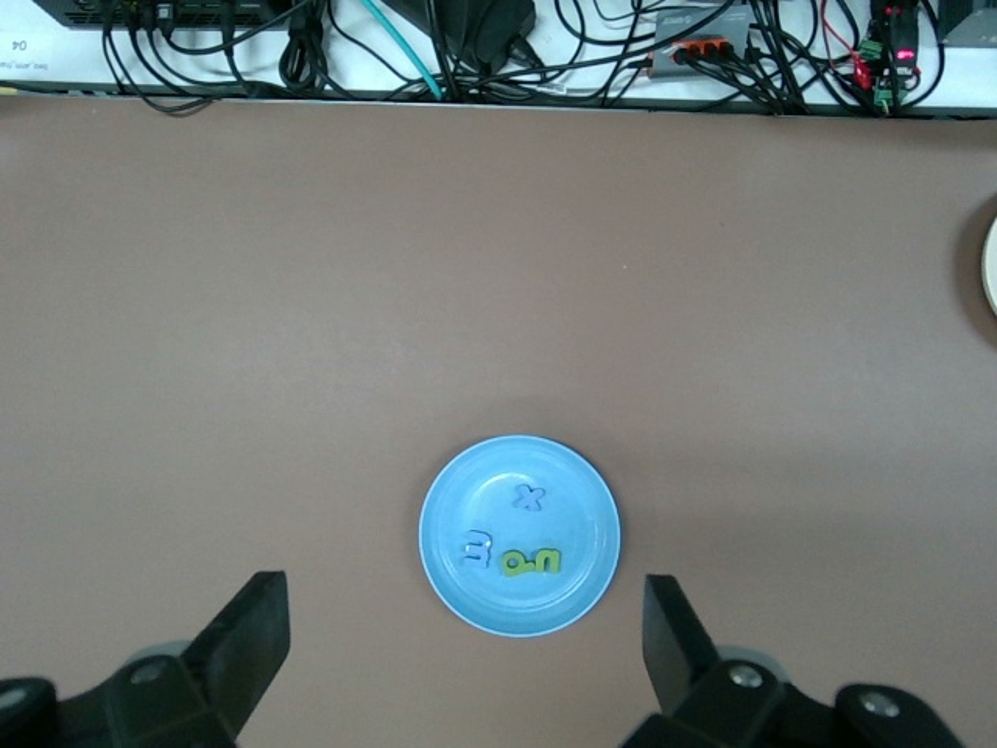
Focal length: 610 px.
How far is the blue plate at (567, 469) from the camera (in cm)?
60.1
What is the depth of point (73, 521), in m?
0.644
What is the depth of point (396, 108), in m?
0.651
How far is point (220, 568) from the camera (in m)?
0.636
